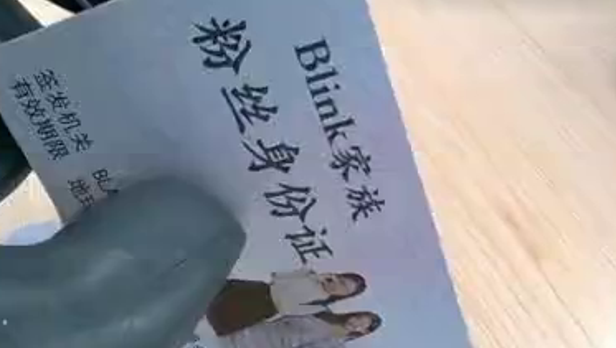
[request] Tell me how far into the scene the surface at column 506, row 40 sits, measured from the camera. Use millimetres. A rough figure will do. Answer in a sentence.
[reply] The distance between the lens and the surface at column 506, row 40 is 406 mm.
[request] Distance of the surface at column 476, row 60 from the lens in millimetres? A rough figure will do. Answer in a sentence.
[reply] The camera sees the surface at column 476, row 60 at a depth of 378 mm.
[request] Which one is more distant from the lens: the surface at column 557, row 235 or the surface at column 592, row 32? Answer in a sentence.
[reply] Of the pair the surface at column 557, row 235 and the surface at column 592, row 32, the one farther out is the surface at column 592, row 32.
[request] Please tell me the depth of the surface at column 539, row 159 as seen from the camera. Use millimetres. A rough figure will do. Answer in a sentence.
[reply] Measured from the camera, the surface at column 539, row 159 is 328 mm away.
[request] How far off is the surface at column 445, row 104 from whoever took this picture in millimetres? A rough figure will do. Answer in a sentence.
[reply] The camera sees the surface at column 445, row 104 at a depth of 336 mm.
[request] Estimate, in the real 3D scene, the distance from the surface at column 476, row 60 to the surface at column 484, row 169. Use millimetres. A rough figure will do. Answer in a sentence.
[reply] The distance separating the surface at column 476, row 60 and the surface at column 484, row 169 is roughly 89 mm.
